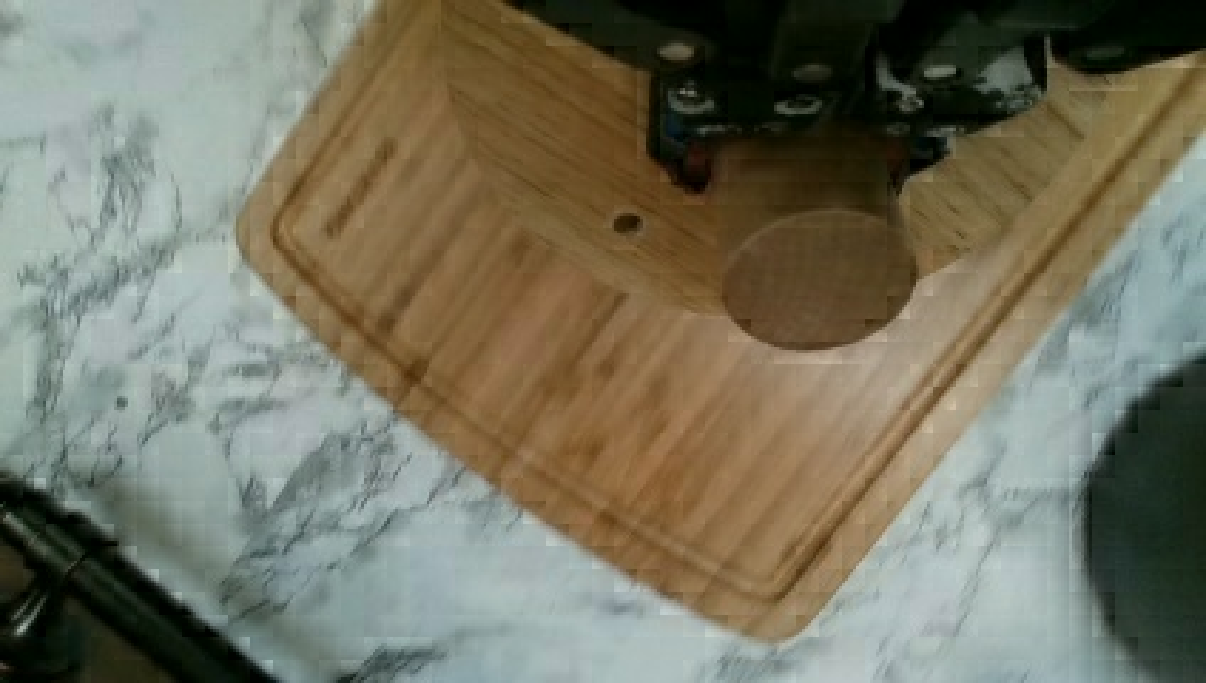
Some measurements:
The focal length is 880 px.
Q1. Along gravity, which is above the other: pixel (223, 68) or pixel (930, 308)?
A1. pixel (930, 308)

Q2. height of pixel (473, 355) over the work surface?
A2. about 19 millimeters

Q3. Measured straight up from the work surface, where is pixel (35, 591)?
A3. about 82 millimeters

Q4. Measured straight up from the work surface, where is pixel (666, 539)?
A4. about 19 millimeters

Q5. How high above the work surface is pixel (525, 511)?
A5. about 16 millimeters

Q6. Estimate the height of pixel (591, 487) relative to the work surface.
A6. about 19 millimeters

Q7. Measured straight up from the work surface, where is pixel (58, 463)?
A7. about 0 millimeters

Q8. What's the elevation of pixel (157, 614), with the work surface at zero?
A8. about 80 millimeters

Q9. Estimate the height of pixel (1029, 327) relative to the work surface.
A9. about 16 millimeters

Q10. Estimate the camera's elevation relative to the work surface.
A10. about 367 millimeters

